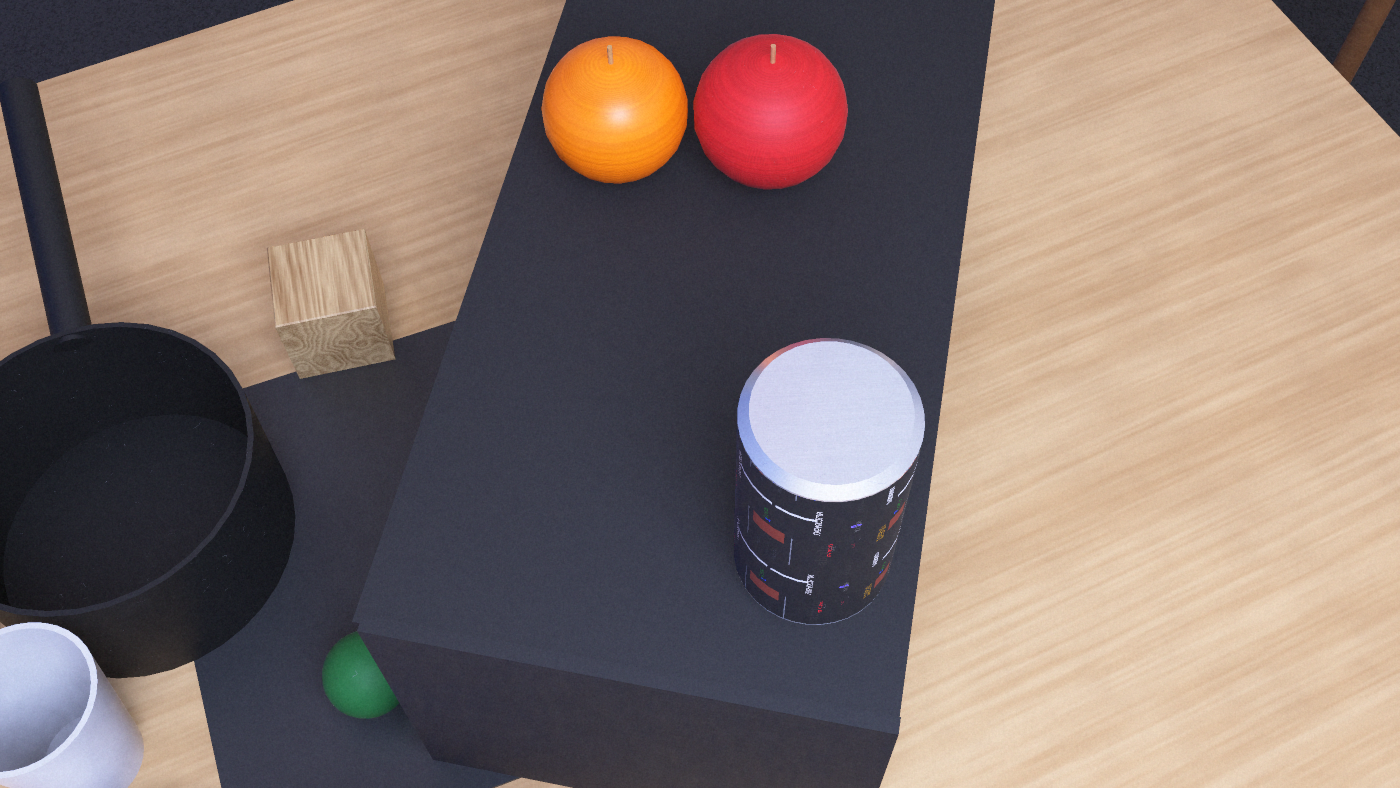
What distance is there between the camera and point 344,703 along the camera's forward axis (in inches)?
28.66

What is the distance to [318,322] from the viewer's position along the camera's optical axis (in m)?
0.822

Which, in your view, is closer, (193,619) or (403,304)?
(193,619)

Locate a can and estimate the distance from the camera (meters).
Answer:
(823, 477), 0.486 meters

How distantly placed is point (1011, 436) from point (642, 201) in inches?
11.10

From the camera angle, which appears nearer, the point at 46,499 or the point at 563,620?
the point at 563,620

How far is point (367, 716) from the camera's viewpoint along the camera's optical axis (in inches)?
28.95

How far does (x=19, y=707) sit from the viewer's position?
72.1 centimetres

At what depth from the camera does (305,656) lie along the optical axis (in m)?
0.776

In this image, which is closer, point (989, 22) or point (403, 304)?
point (989, 22)

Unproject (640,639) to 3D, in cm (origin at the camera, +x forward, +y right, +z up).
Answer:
(58.6, -2.4, -10.1)

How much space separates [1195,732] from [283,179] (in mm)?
656

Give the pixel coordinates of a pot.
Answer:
[125,464]

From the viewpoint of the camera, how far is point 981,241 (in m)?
0.916

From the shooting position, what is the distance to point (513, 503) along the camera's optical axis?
0.618m

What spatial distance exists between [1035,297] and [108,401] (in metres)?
0.560

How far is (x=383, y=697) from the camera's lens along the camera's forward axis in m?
0.729

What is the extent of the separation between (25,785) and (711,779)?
1.053ft

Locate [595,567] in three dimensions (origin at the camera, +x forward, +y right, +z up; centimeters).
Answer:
(60.2, -4.4, -7.3)
